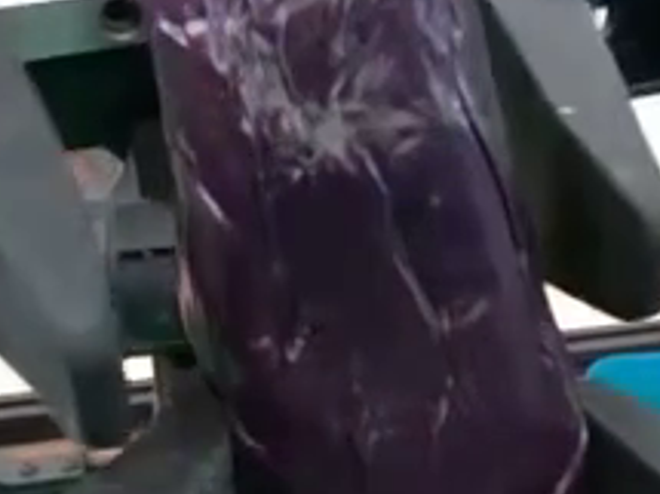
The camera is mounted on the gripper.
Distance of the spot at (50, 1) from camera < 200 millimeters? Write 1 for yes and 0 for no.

1

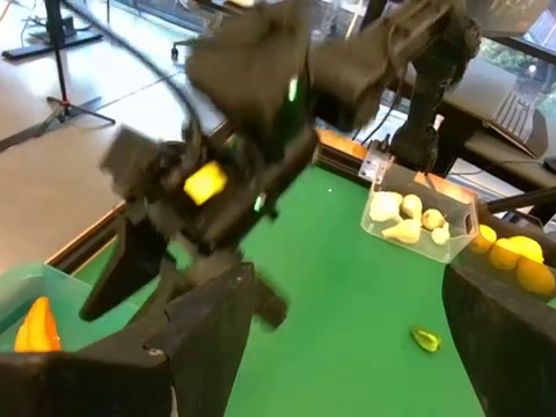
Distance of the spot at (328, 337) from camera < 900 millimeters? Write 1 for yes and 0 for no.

1

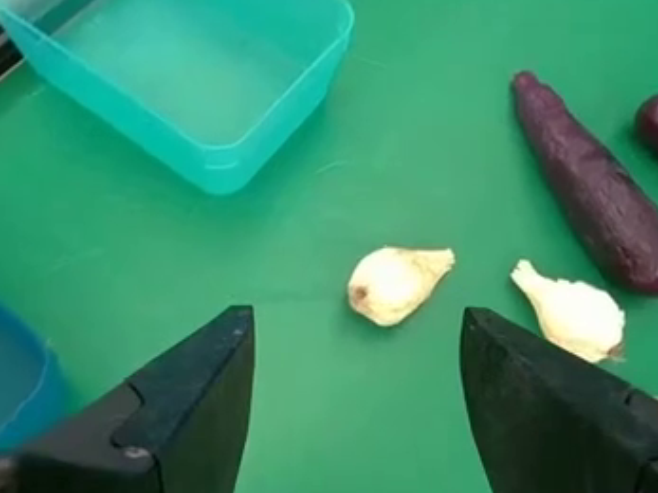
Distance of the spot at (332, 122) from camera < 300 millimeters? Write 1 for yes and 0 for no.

0

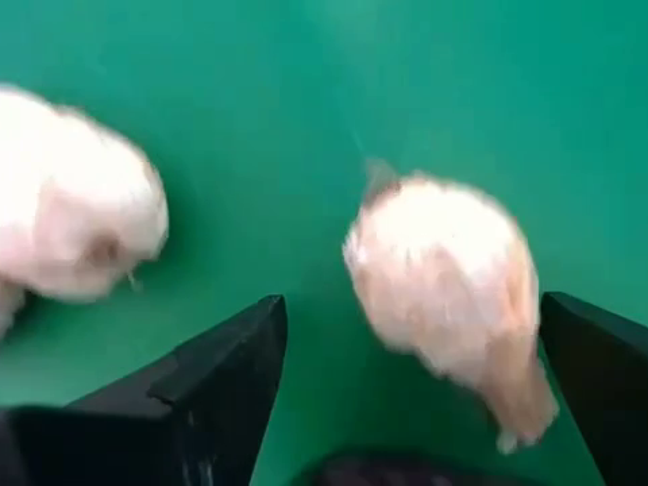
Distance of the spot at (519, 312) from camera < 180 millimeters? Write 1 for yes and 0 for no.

1

